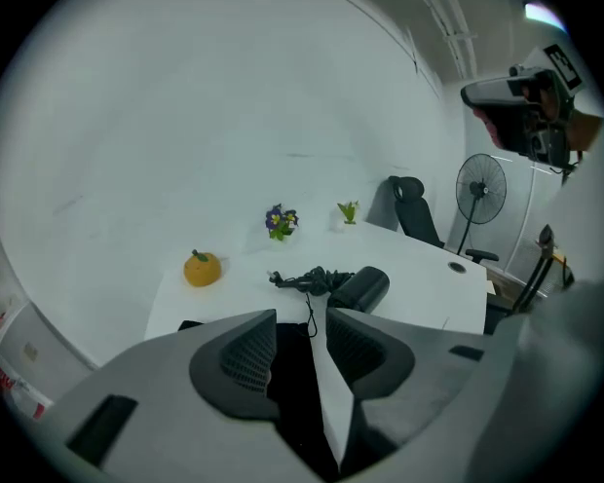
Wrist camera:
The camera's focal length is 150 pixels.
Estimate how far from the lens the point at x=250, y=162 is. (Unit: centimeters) I'd estimate 39.3 centimeters.
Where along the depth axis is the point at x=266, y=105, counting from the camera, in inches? The point at x=266, y=105 sits about 13.5 inches away.
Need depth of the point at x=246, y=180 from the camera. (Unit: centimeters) I'd estimate 40.7 centimeters.
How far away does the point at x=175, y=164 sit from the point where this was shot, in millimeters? About 288 millimeters from the camera.
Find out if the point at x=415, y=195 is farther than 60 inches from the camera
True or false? False.
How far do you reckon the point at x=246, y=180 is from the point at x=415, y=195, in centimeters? Roughly 91.9 centimeters in a straight line.
